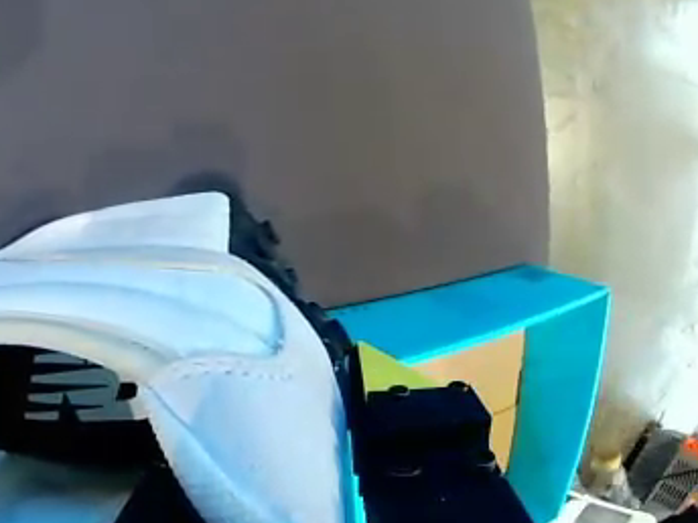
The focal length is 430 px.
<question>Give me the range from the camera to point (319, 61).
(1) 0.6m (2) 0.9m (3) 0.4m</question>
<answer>3</answer>
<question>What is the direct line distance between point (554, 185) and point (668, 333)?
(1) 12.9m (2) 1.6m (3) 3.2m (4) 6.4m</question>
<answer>2</answer>
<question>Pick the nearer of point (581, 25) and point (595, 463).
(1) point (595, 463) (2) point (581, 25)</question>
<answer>2</answer>
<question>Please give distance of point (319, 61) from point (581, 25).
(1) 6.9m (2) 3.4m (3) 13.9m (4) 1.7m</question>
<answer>4</answer>
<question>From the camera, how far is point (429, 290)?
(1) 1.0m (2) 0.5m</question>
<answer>2</answer>
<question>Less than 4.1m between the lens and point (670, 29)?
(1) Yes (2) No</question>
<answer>1</answer>
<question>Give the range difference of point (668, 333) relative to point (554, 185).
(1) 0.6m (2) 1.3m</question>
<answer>1</answer>
